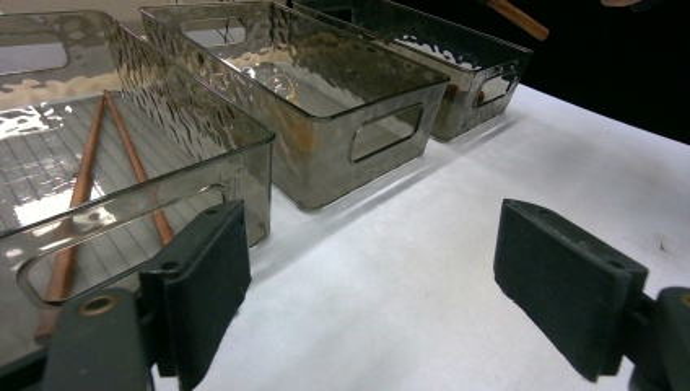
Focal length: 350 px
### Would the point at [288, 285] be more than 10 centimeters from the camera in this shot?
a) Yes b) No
a) Yes

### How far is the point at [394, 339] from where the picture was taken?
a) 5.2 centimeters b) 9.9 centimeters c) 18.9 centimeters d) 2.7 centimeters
c) 18.9 centimeters

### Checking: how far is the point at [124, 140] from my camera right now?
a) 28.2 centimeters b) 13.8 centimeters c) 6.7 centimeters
a) 28.2 centimeters

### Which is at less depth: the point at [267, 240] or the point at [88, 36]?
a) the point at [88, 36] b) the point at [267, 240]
b) the point at [267, 240]

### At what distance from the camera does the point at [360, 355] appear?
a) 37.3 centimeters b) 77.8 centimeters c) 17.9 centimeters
c) 17.9 centimeters

